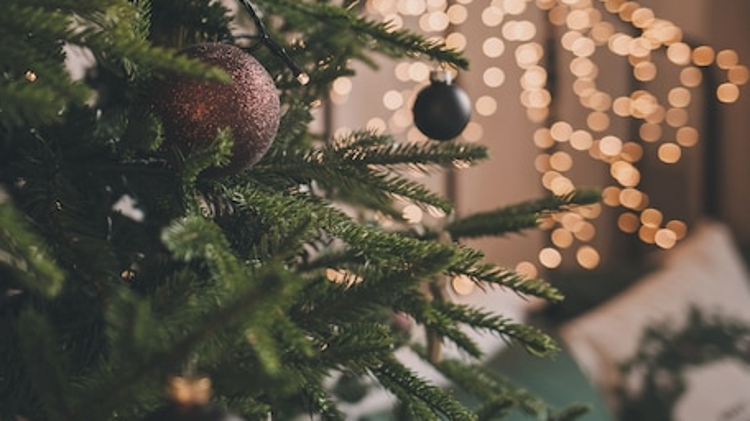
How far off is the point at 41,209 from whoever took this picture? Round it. 90 cm
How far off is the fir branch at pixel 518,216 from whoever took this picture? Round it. 98 cm
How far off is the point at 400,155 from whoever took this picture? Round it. 96 cm
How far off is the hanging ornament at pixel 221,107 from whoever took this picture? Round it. 85 cm
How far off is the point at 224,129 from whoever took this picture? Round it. 85 cm
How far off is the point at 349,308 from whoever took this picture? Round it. 84 cm
